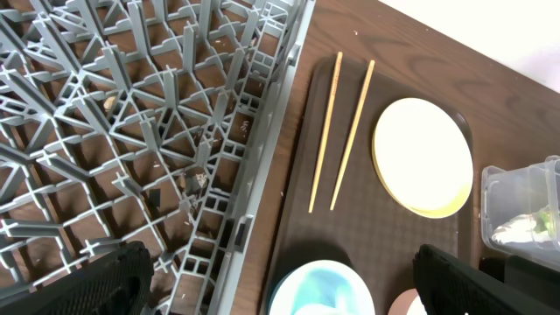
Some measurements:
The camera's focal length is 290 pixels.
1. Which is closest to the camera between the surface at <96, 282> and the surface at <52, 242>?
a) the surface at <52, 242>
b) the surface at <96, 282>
b
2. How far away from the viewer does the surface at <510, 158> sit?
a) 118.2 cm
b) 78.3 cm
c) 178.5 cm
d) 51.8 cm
d
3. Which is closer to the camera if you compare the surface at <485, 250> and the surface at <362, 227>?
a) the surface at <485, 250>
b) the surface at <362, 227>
b
